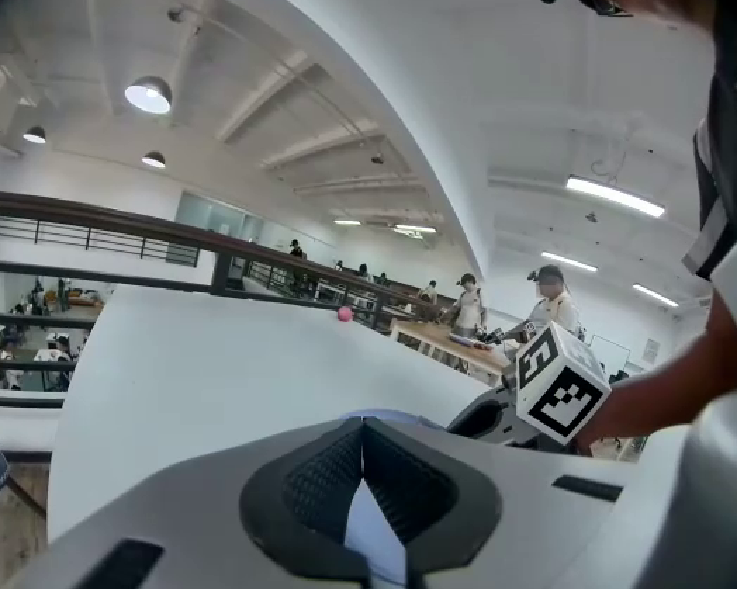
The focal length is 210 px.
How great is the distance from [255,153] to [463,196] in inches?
220.24

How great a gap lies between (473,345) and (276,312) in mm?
1723

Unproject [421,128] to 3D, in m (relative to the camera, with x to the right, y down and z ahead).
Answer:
(0.450, -1.415, 1.559)

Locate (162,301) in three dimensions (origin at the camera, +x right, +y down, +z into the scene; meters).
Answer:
(-0.597, 0.008, 0.469)

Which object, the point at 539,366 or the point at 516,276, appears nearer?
the point at 539,366

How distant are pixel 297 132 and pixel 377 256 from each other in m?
3.748

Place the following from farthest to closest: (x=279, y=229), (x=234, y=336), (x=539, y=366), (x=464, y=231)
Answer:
(x=279, y=229) → (x=464, y=231) → (x=234, y=336) → (x=539, y=366)

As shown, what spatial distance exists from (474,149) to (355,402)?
366.8cm

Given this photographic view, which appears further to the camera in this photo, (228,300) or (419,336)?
(419,336)

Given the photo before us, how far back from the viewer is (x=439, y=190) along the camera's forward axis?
2.146 meters

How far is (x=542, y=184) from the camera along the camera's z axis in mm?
2821

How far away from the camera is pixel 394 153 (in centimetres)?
363.0

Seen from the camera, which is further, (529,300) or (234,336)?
(529,300)

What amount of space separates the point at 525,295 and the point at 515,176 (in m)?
3.191

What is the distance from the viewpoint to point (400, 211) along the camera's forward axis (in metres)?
5.862

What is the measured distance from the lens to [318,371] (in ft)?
1.447

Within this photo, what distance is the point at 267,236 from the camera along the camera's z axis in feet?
20.398

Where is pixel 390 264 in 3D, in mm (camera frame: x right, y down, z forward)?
(629, -858, 6122)

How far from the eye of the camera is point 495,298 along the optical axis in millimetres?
5318

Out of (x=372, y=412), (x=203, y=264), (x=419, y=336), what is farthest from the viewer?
(x=203, y=264)

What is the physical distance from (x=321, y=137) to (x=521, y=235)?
4.992 meters

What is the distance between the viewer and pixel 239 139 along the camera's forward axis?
4345mm

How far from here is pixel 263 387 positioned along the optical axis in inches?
12.27
